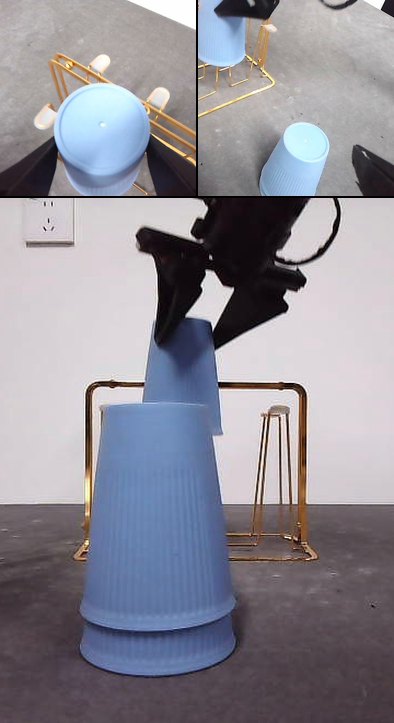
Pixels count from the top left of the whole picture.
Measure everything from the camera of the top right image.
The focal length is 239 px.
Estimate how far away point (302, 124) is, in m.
0.30
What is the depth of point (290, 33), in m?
0.69
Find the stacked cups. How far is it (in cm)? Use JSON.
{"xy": [296, 167], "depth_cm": 27.9}
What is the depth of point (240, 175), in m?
0.38
